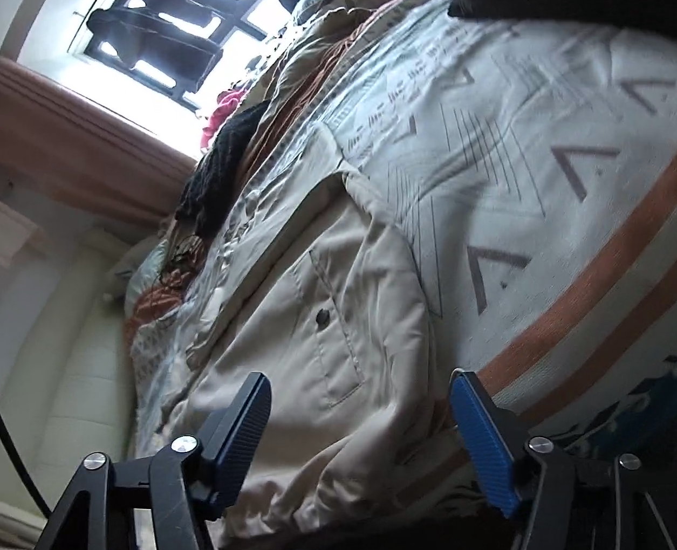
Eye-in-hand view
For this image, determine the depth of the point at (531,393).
Close to 12.3cm.

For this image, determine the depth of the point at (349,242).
Close to 27.5cm.

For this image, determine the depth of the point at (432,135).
Close to 26.0cm.

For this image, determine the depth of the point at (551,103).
Close to 16.5cm.

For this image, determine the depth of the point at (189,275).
Close to 109.8cm.

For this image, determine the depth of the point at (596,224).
Close to 11.8cm.

